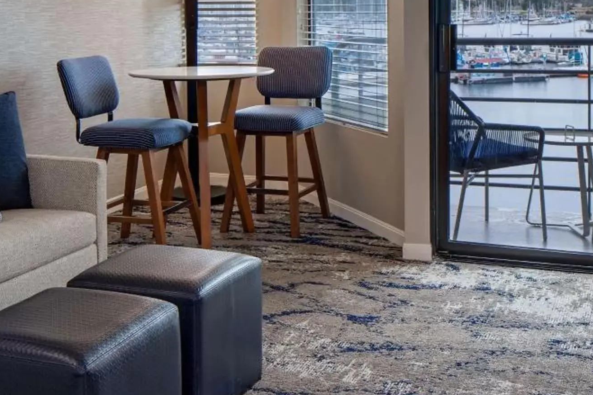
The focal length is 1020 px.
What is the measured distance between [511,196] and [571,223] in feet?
1.05

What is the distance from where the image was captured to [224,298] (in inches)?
122

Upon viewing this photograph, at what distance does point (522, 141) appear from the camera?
4904 millimetres

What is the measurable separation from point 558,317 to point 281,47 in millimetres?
2681

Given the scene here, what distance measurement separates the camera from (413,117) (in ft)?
16.0

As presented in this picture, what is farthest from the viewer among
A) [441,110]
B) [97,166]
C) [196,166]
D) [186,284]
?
[196,166]

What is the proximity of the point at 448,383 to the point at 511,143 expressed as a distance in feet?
6.26

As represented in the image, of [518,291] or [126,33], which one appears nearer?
[518,291]

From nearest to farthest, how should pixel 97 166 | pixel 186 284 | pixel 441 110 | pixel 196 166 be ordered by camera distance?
pixel 186 284 → pixel 97 166 → pixel 441 110 → pixel 196 166

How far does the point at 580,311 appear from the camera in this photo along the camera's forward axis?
4.09 meters

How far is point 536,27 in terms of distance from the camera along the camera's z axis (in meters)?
4.72

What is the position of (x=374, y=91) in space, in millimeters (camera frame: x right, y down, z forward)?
(443, -602, 5753)

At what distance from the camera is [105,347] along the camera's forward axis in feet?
8.17

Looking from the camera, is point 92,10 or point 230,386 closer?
point 230,386

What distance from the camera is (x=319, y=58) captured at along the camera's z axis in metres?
5.88

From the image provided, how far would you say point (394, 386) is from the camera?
3.31m

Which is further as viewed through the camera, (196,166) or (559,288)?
(196,166)

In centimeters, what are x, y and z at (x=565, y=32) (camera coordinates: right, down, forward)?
(125, -77, 466)

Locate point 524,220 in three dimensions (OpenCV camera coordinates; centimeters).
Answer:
(115, 11, 506)

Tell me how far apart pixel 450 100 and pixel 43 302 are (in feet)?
8.88

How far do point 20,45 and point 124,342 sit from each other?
10.3 ft

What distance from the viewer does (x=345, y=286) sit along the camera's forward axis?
4555 mm

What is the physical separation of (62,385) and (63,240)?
63.0 inches
